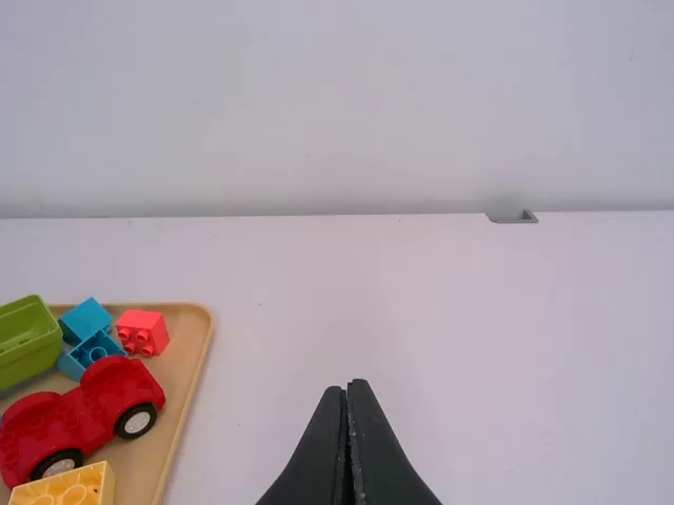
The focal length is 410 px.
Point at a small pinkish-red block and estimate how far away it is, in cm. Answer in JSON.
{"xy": [141, 332], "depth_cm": 32.9}
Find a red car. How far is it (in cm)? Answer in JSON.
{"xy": [90, 412], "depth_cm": 27.0}
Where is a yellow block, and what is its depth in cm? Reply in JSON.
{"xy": [63, 488], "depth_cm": 23.5}
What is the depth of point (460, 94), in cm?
51.2
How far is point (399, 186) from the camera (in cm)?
57.6
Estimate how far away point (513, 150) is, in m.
0.56
